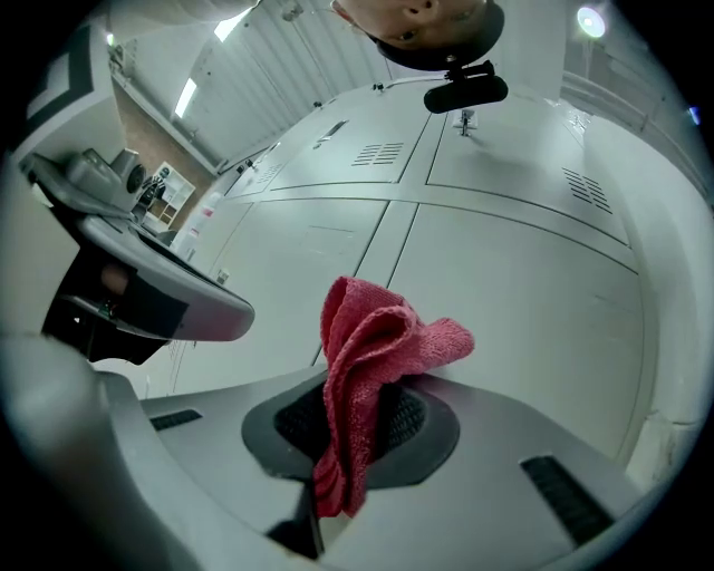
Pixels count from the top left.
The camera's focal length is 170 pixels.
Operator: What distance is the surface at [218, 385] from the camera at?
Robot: approx. 16.9 centimetres
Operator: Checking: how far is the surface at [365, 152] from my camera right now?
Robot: approx. 20.1 centimetres
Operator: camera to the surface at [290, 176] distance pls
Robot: approx. 25.2 centimetres
